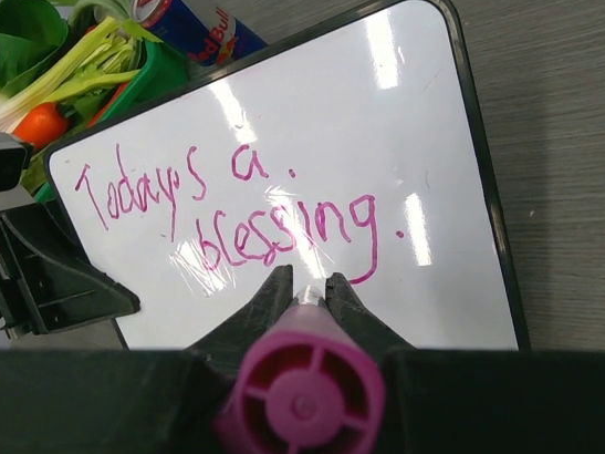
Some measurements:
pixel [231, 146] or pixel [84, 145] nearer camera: pixel [231, 146]
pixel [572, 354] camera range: 3.4 centimetres
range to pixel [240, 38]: 38.0 centimetres
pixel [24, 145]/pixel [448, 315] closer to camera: pixel [448, 315]
